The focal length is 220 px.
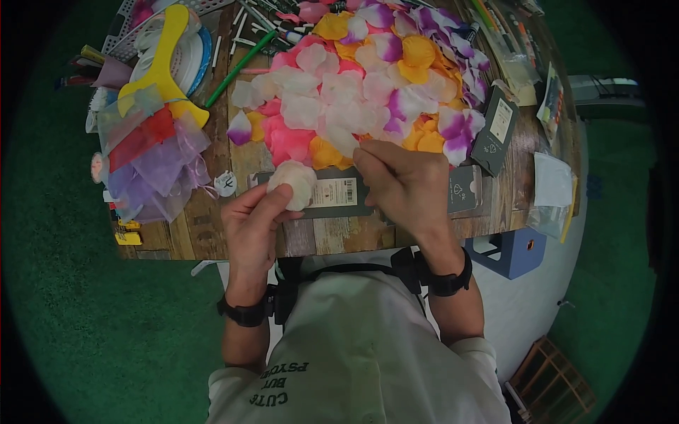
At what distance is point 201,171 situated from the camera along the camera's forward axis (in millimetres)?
271

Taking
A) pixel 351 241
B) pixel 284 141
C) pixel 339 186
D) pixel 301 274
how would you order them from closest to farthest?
pixel 284 141 < pixel 339 186 < pixel 351 241 < pixel 301 274

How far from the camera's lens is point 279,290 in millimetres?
255

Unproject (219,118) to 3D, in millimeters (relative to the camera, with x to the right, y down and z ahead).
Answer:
(-165, -147, 266)

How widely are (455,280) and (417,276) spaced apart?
0.055m

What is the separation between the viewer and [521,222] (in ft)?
0.984

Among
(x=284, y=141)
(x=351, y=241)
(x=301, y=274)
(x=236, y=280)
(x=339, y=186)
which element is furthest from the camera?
(x=301, y=274)

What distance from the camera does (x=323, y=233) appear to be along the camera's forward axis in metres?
0.306

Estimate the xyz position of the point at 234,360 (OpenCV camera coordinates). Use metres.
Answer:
(-0.146, 0.215, 0.251)

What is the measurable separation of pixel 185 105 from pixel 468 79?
393 mm

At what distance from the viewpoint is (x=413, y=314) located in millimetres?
285

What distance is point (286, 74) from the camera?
218 mm

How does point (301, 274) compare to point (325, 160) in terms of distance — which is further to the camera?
point (301, 274)

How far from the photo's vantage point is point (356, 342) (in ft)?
0.680

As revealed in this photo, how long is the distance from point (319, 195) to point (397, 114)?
5.56 inches

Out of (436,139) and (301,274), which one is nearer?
(436,139)

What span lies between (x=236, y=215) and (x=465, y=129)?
31.2 cm

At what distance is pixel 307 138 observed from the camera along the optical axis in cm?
24.9

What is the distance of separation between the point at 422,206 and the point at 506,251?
0.812m

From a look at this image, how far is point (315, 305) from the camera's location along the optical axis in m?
0.294

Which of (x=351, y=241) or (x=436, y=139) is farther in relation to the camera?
(x=351, y=241)

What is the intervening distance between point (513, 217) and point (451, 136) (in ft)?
0.696

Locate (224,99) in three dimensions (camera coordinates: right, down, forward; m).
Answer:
(-0.159, -0.176, 0.259)
